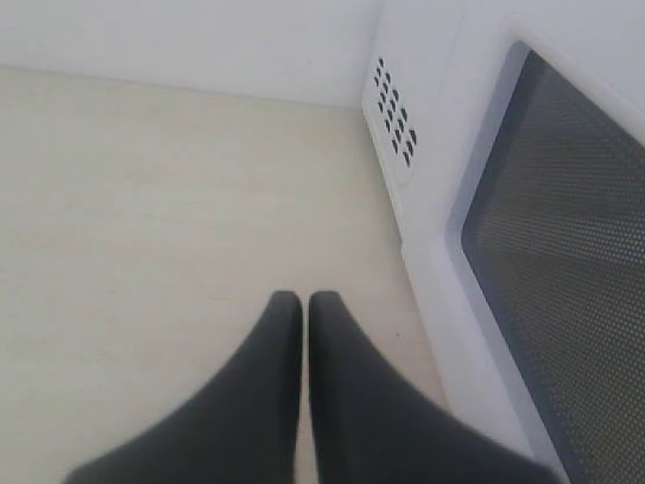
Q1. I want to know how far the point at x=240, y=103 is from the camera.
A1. 649 millimeters

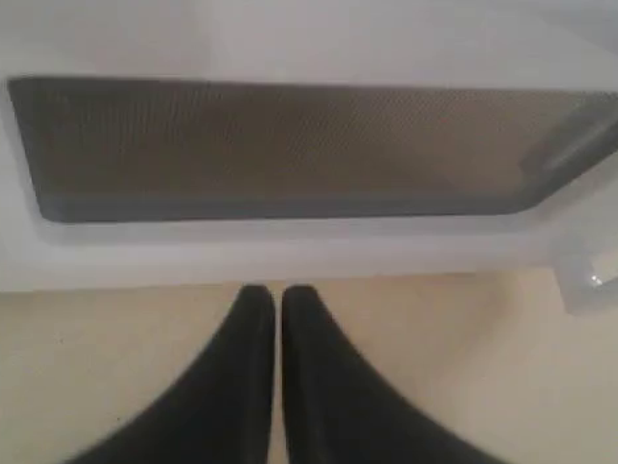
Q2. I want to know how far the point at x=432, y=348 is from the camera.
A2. 378 millimeters

